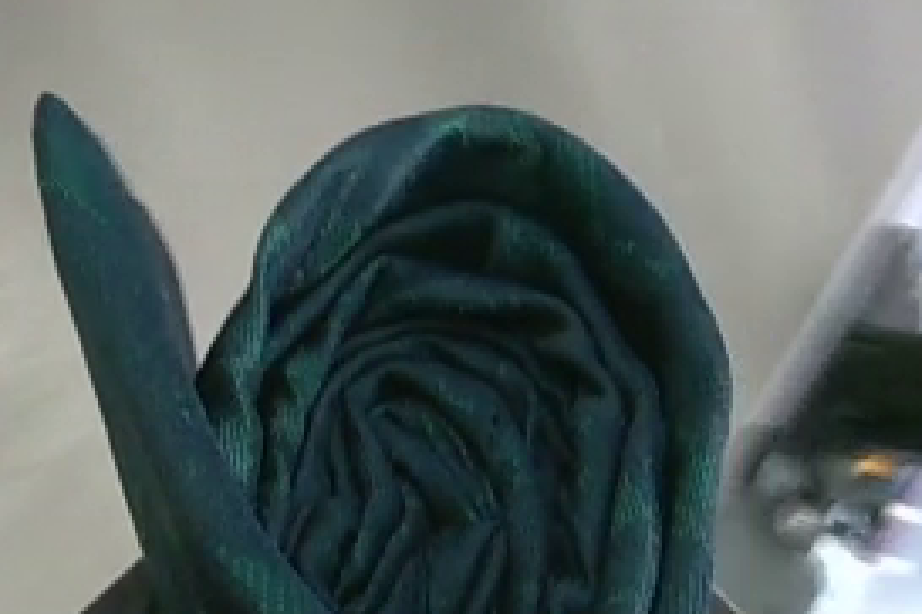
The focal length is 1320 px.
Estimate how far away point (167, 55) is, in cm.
34.3
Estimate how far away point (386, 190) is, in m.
0.120
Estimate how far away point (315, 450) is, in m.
0.115
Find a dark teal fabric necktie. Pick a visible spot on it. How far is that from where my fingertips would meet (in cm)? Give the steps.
Where the fingertips would meet: pixel (417, 567), depth ≈ 14.9 cm
Dark teal fabric necktie: pixel (427, 487), depth ≈ 11.7 cm
Ahead = object depth − fingertip depth = 11.7 − 14.9 = -3.2 cm
Right of the fingertips ≈ 0.1 cm
Down from the fingertips ≈ -1.1 cm
Straight-line distance = √(ahead² + right² + down²) = √((-3.2)² + 0.1² + (-1.1)²) = 3.4 cm
